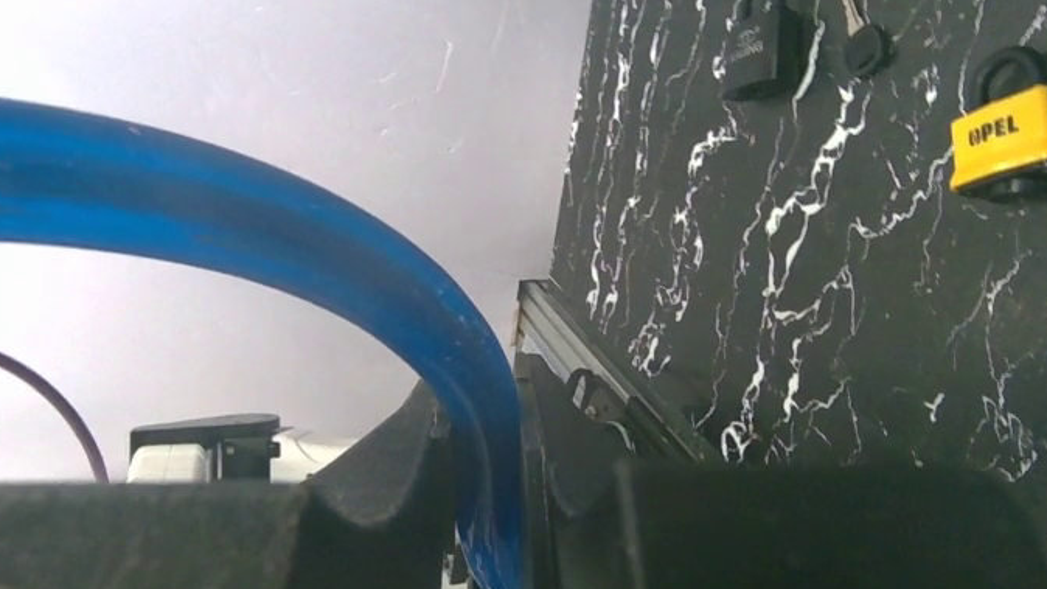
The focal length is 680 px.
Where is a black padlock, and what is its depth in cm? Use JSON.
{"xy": [766, 61], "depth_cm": 43.5}
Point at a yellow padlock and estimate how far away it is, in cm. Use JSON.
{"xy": [1022, 156], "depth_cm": 28.1}
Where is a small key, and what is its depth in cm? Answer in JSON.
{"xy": [867, 38], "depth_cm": 38.4}
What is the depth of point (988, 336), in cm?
32.4
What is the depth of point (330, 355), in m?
0.859
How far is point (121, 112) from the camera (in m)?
0.682
